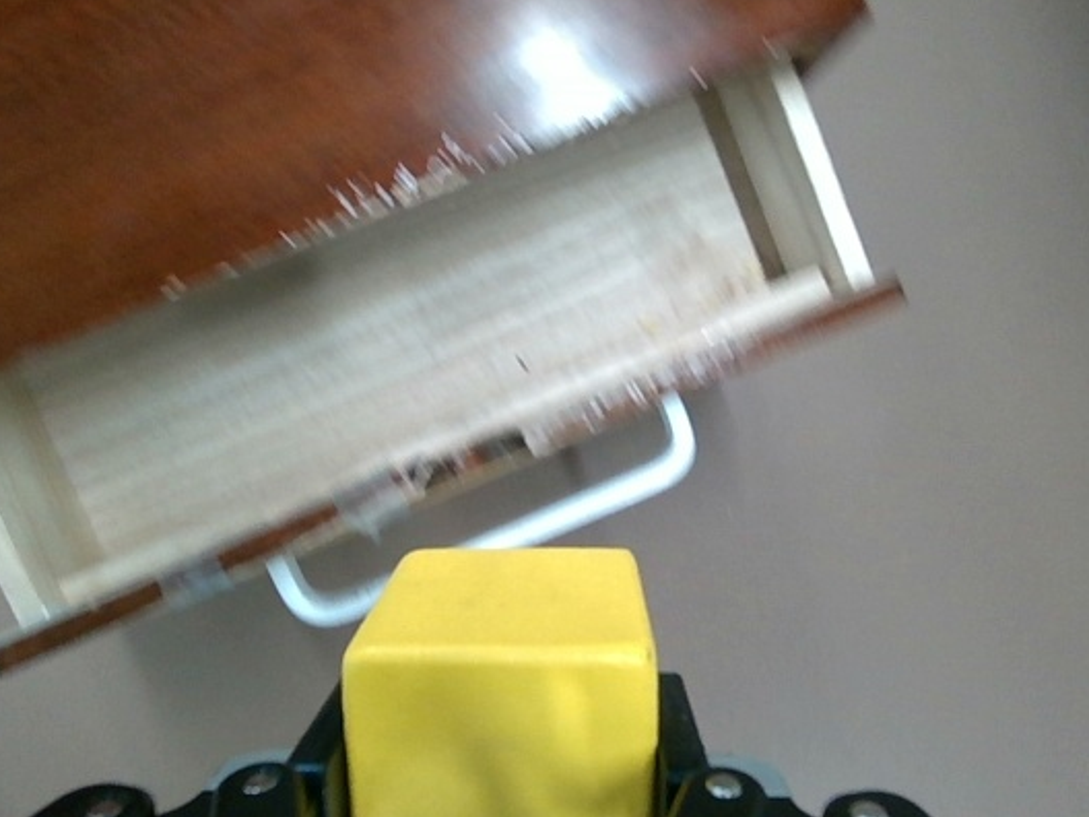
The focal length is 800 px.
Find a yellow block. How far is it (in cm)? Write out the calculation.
Location: (498, 665)
Edge pixels: (347, 733), (656, 733)
Size in pixels = 656 − 347 = 309 px
True size ≈ 5.0 cm
Depth = focal length × true size ÷ size in pixels = 800 × 5.0 ÷ 309 = 12.9 cm
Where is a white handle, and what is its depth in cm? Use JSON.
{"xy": [654, 475], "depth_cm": 29.6}
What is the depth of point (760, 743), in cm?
48.0
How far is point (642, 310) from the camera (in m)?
0.341
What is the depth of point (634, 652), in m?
0.128
